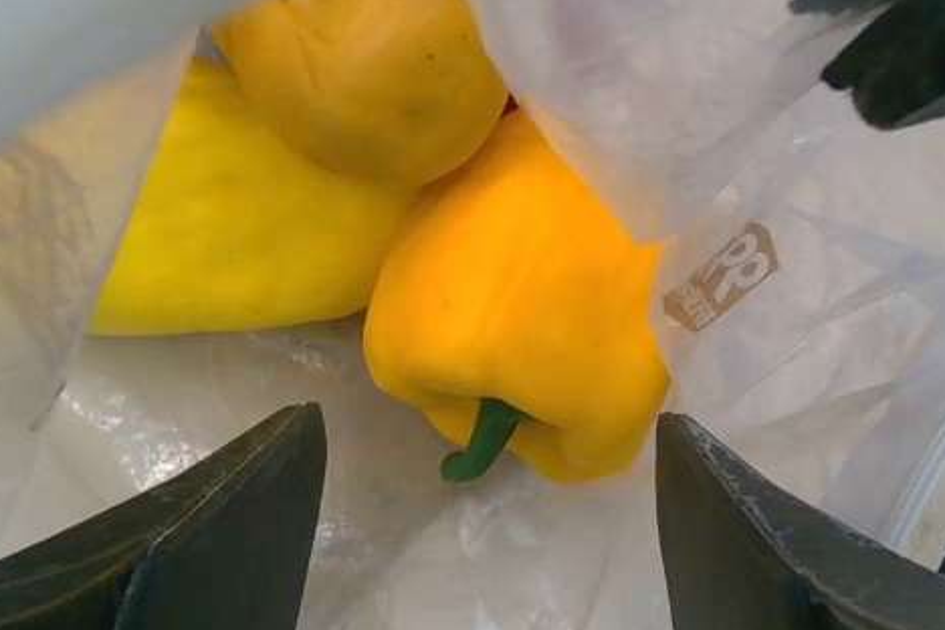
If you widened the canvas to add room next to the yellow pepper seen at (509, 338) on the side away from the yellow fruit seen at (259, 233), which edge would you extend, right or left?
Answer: Right
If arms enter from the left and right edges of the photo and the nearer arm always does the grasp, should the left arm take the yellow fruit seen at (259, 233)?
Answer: Yes
